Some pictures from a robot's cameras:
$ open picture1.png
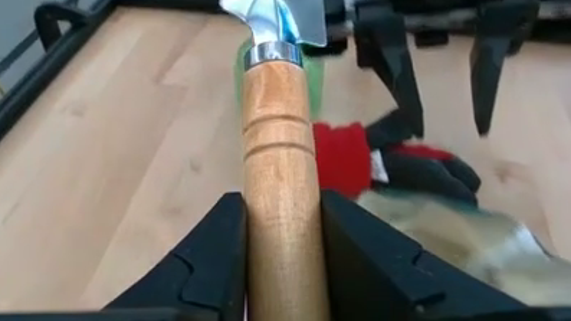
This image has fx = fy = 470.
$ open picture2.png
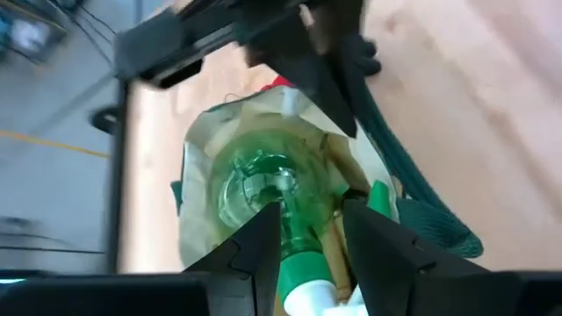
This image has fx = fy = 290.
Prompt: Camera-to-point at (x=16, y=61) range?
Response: It's 172.9 in away.

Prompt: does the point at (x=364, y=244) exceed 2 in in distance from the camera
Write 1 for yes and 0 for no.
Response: 1

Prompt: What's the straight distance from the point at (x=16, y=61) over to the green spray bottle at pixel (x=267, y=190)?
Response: Close to 240.7 in.

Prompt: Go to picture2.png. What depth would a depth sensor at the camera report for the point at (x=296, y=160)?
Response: The camera is 7.4 in from the point at (x=296, y=160).

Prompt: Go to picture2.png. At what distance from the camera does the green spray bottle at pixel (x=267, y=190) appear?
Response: The depth is 7.0 in.

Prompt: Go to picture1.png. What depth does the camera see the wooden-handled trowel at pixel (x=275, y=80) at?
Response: Roughly 4.4 in.

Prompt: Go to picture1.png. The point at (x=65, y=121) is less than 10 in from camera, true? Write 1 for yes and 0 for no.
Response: 0

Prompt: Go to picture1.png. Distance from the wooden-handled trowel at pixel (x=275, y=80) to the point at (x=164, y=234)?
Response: Roughly 11.2 in in a straight line.

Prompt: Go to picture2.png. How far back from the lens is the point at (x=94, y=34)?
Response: Looks like 129.4 in.

